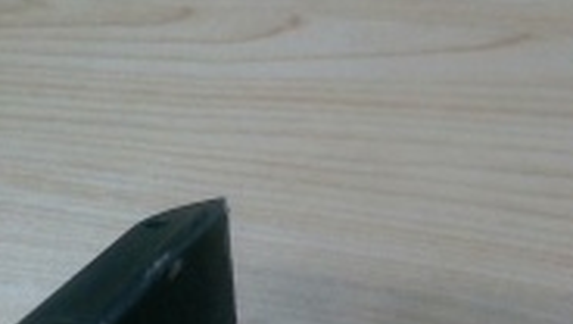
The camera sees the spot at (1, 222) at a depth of seventeen centimetres.
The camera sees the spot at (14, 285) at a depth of fifteen centimetres.
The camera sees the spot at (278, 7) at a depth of twenty-one centimetres.
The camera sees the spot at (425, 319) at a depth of thirteen centimetres.
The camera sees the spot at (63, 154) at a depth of eighteen centimetres.
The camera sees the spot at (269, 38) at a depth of twenty centimetres.
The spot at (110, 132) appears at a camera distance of eighteen centimetres.
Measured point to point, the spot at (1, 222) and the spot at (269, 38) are eight centimetres apart.
